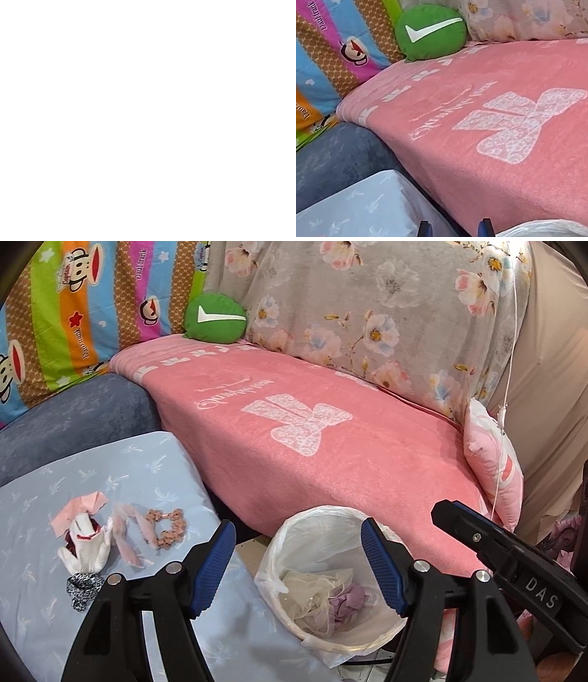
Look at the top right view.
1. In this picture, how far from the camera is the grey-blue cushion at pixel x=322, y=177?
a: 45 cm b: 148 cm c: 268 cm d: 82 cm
d
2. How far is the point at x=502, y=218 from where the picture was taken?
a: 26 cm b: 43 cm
b
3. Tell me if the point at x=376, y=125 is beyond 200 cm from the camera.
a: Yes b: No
b
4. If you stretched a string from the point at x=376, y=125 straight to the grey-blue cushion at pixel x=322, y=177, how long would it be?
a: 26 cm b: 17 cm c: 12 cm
a
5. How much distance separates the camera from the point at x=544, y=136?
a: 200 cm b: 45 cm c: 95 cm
b
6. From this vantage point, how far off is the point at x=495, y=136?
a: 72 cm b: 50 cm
b
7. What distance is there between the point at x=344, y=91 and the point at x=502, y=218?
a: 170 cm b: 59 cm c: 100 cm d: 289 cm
c
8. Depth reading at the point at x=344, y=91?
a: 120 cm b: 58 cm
a
